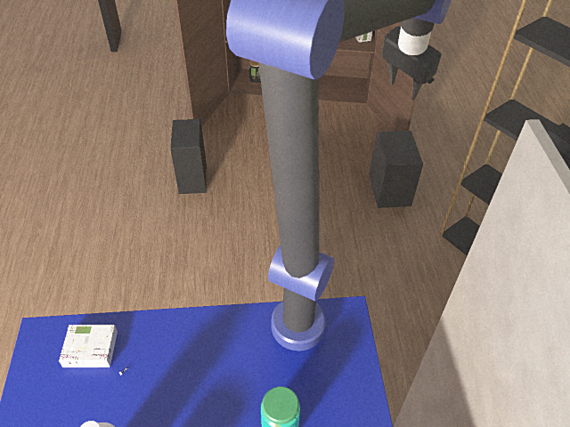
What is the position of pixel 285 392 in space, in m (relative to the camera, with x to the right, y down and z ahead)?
(0.001, 0.294, 0.905)

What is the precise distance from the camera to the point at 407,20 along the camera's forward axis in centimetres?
99.8

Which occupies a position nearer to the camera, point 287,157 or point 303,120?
point 303,120

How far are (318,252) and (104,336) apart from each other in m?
0.464

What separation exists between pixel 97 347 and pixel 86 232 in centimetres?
133.2

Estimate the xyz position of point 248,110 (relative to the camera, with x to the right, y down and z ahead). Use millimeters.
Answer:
(-184, -525, 2817)

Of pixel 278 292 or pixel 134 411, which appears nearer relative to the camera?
pixel 134 411

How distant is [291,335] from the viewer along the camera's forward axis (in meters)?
1.048

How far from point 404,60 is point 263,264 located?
1236 mm

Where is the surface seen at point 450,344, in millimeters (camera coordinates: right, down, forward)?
(364, 289, 1216)

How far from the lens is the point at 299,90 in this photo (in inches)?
22.27

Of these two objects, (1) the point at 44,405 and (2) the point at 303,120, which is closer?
(2) the point at 303,120

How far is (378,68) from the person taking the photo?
2650mm

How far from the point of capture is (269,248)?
2230mm

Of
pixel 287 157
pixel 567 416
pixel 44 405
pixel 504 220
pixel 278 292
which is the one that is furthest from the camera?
pixel 278 292

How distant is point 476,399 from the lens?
108.3 cm

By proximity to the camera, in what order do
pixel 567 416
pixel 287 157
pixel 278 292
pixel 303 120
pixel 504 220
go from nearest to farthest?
pixel 303 120, pixel 287 157, pixel 567 416, pixel 504 220, pixel 278 292

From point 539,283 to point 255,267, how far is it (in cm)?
143.6

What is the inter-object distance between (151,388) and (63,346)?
7.34 inches

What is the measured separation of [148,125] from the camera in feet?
8.946

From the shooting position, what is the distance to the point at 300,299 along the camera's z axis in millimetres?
965

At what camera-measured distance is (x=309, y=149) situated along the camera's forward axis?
0.652m

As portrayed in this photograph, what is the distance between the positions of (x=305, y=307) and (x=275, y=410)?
18.7 centimetres
